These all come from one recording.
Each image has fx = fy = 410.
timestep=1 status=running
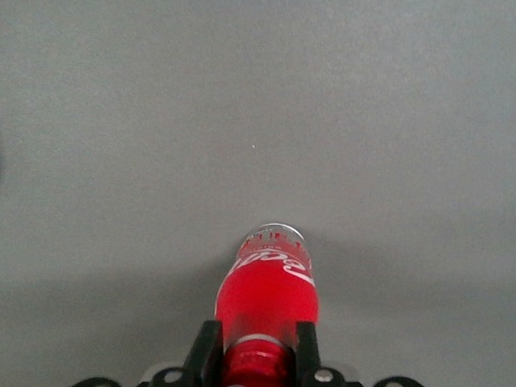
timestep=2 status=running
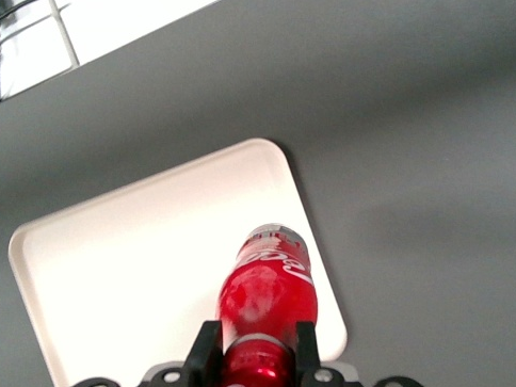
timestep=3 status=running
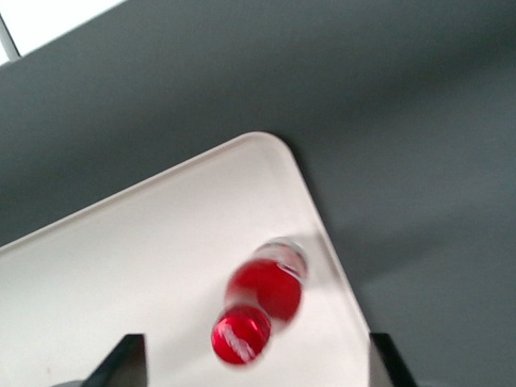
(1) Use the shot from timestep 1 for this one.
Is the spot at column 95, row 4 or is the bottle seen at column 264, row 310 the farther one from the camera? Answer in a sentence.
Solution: Comparing the spot at column 95, row 4 with the bottle seen at column 264, row 310, the object at greater depth is the spot at column 95, row 4.
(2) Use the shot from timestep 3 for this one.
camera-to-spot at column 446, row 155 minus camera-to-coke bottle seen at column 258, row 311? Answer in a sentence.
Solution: The depth offset of the spot at column 446, row 155 relative to the coke bottle seen at column 258, row 311 is 12.9 cm.
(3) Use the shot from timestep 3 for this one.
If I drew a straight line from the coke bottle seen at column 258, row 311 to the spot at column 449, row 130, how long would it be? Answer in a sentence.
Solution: The 3D distance between the coke bottle seen at column 258, row 311 and the spot at column 449, row 130 comes to 24.4 cm.
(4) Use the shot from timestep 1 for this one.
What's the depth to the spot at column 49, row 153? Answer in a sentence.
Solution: The distance from the camera to the spot at column 49, row 153 comes out to 30.5 cm.
